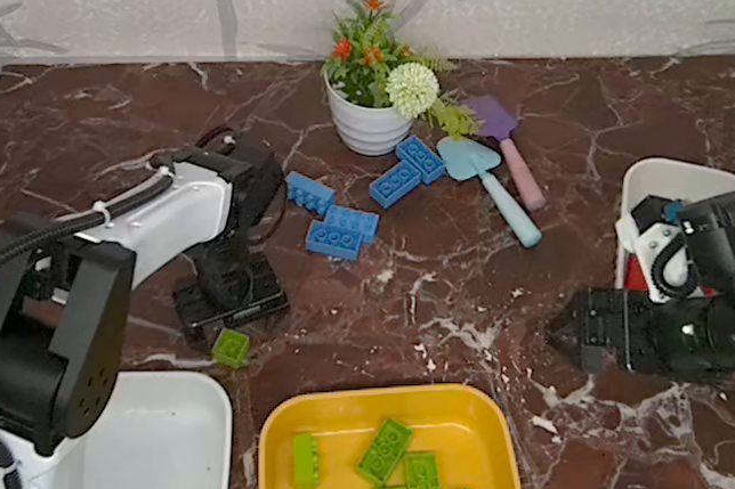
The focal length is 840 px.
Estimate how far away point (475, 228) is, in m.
1.050
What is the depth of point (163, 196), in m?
0.647
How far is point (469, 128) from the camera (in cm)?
104.4
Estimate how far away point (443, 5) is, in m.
1.199
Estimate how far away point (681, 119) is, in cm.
117.4
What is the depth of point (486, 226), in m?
1.052
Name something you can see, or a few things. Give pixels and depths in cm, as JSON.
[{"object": "green lego", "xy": [380, 456], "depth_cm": 85.1}, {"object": "teal toy shovel", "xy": [463, 160], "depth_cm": 109.7}, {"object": "potted flower plant", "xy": [380, 88], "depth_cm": 101.3}, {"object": "purple pink toy shovel", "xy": [494, 119], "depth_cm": 116.2}]
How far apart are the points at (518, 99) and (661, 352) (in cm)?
59.4
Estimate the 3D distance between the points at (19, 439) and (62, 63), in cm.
77.5
